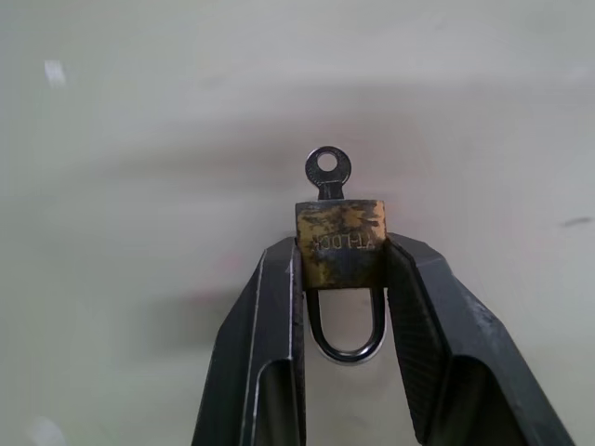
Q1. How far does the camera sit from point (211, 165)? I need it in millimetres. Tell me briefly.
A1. Point (211, 165) lies at roughly 113 mm from the camera.

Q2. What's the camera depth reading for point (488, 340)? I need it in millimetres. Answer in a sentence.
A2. From the viewpoint of this photo, point (488, 340) is 61 mm away.

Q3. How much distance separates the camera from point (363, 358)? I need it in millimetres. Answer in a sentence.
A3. From the look of it, point (363, 358) is 93 mm from the camera.

